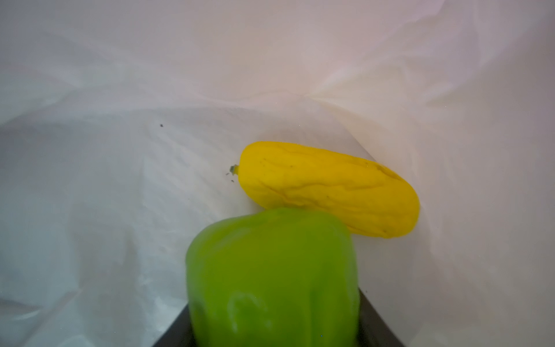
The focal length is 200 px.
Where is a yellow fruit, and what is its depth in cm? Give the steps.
Location: (330, 189)
Edge pixels: (240, 162), (419, 213)
Apparent size = sqrt((419 - 240)**2 + (213 - 162)**2) = 186 px
Physical size ~ 12.2 cm
Distance = focal length * physical size / apparent size = 200 * 12.2 / 186 = 13.1 cm
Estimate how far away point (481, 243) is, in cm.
16.0
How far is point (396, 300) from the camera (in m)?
0.14
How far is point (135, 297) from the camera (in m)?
0.12
